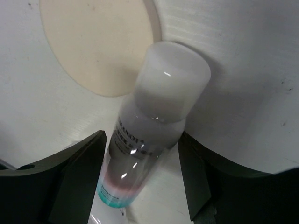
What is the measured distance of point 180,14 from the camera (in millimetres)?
102

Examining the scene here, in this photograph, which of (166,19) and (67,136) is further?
(67,136)

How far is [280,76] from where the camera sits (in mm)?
98

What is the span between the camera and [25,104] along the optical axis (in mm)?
227

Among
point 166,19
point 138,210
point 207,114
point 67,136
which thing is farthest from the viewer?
point 138,210

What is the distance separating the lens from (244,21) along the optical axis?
9.2 cm

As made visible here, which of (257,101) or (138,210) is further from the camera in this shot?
(138,210)

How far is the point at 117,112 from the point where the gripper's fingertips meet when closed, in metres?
0.033

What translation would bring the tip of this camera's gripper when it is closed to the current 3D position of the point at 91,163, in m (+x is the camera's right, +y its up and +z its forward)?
(-0.030, -0.014, -0.035)

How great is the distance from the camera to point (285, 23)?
86 millimetres

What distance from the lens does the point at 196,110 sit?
5.18 inches

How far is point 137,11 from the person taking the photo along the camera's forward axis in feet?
0.323

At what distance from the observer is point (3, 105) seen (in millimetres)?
253

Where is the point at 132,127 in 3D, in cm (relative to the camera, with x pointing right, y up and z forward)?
(-1.0, -0.7, 10.9)

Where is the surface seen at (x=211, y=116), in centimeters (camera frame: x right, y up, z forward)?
(4.4, -0.1, 12.9)

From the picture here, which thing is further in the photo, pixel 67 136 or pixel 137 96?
pixel 67 136

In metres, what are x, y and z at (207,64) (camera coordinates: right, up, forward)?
(0.033, 0.028, 0.102)

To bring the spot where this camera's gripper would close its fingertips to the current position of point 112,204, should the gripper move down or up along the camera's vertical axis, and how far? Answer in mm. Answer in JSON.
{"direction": "down", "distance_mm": 65}

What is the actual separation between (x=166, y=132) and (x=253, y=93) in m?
0.058

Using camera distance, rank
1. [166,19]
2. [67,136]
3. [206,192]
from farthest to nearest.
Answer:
[67,136]
[166,19]
[206,192]

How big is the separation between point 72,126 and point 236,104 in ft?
0.568

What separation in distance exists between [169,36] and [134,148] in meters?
0.072

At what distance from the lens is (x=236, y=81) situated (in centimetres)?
10.9

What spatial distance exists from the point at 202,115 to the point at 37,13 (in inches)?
5.90

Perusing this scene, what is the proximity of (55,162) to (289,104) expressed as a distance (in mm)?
128

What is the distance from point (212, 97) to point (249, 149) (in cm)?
4.9

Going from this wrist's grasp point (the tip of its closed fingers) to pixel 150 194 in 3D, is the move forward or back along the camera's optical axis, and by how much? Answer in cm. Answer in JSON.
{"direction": "forward", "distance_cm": 7.3}
